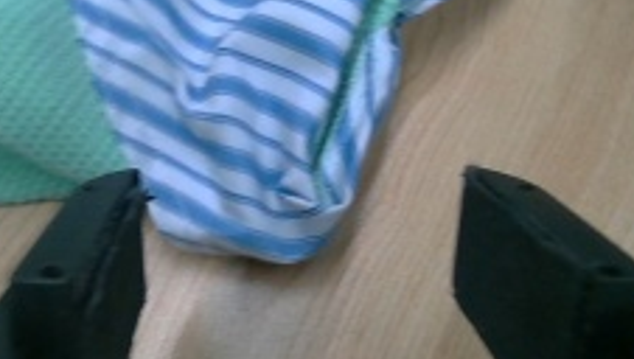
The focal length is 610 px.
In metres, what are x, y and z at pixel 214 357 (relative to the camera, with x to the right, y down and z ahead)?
(-0.023, 0.040, 0.135)

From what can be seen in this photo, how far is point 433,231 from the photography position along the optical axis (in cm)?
15.3

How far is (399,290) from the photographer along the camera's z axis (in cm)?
14.6

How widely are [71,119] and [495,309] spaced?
9.4cm

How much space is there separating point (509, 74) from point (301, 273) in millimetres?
82

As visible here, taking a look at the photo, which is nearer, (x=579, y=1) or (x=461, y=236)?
(x=461, y=236)

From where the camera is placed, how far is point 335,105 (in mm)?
132

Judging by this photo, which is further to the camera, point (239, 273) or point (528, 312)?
point (239, 273)

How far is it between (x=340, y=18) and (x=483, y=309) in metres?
0.07

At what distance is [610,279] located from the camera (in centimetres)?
7.1

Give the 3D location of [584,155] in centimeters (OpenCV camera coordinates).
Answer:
(6.8, -0.6, 16.6)

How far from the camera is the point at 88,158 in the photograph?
125 millimetres

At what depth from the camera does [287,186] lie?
0.12 metres

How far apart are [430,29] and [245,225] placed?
0.296 feet

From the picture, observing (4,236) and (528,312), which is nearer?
(528,312)

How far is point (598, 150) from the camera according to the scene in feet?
0.55

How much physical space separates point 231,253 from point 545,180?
0.267 ft

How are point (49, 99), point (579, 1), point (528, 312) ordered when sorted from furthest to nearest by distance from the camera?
1. point (579, 1)
2. point (49, 99)
3. point (528, 312)

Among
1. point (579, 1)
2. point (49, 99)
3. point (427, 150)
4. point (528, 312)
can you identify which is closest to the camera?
point (528, 312)

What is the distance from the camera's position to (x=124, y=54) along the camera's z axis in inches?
5.19

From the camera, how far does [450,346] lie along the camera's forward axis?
0.14m

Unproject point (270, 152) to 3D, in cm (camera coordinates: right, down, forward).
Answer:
(-1.0, -0.5, 12.2)

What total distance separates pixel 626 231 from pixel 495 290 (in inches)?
3.24
